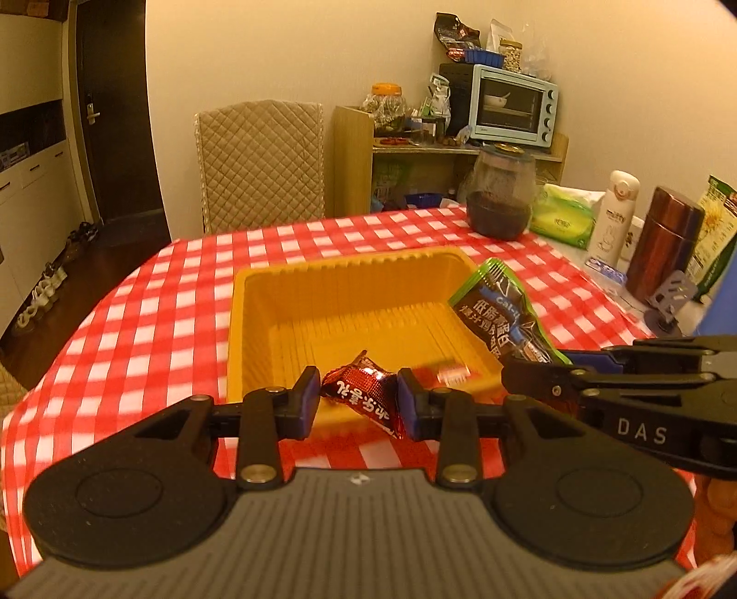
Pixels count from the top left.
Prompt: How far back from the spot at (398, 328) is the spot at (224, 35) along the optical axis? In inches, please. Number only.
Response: 21.6

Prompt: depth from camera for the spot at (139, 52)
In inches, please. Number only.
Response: 72.1

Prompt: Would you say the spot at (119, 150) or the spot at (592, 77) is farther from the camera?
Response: spot at (119, 150)

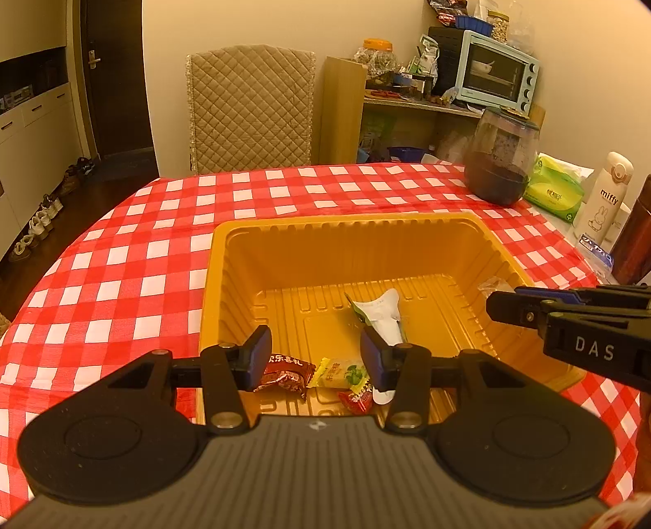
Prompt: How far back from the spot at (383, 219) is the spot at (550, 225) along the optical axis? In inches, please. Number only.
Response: 6.2

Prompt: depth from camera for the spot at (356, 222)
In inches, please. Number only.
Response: 11.1

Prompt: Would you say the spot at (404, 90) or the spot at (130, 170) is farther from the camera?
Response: spot at (130, 170)

